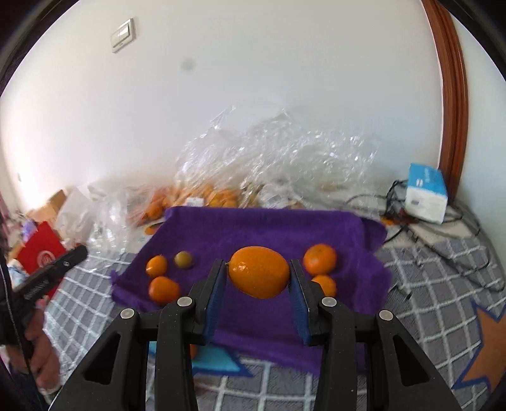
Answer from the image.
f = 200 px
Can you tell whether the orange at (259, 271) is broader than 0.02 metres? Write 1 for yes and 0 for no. 1
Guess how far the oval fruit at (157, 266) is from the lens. ~0.262 metres
